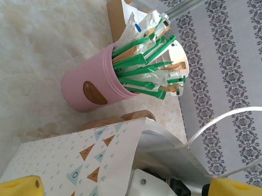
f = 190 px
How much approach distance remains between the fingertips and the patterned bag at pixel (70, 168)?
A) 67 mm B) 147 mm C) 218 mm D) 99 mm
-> A
